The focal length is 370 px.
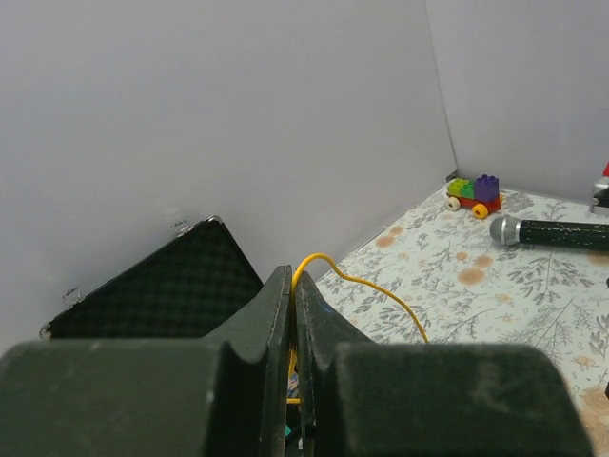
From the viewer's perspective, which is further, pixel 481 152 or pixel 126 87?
pixel 481 152

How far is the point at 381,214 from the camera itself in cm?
81.9

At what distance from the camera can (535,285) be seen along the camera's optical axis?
546 millimetres

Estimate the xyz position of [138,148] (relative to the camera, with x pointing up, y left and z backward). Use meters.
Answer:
(0.125, 0.236, -0.552)

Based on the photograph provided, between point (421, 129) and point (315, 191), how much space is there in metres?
0.29

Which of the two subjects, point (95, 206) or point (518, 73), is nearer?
point (95, 206)

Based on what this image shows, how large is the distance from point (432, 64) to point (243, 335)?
842 mm

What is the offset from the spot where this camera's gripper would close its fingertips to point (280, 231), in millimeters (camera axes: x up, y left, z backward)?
(18, 30, -558)

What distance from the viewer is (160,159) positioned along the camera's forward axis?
0.57m

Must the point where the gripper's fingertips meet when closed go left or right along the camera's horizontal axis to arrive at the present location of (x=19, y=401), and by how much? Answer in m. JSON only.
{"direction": "left", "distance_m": 0.022}

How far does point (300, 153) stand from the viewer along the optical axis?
683mm

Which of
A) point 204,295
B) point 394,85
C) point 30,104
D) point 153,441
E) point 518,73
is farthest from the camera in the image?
point 394,85

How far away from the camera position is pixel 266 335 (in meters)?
0.08

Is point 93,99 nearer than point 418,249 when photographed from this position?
Yes

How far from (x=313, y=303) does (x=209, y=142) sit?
54.4 cm

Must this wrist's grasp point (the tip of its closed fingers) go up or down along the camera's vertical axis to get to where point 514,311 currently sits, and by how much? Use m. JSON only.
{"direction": "down", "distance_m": 0.095}

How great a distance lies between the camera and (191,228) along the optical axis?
1.942ft

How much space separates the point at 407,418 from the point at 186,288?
60.3cm

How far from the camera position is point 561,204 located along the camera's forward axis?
0.66 metres

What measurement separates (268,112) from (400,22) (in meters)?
0.33

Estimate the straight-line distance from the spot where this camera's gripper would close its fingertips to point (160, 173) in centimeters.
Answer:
48.9

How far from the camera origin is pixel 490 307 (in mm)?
544

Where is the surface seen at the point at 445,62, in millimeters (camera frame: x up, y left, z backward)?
(348, -305, -759)

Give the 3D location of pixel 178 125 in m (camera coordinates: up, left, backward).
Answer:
(0.164, 0.182, -0.570)

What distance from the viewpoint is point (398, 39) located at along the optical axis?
28.22 inches

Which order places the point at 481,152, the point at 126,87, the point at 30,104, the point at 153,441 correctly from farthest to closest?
the point at 481,152 > the point at 126,87 > the point at 30,104 > the point at 153,441
